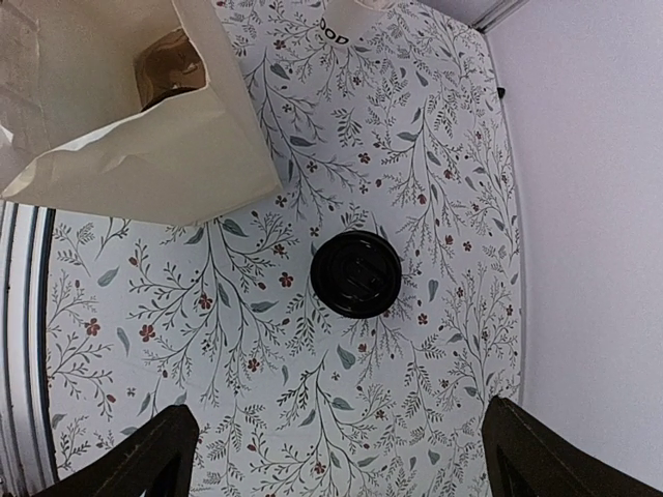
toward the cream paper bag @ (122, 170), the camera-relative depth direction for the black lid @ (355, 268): closer
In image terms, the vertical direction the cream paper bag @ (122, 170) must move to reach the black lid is down.
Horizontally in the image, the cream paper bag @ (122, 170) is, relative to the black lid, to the left.
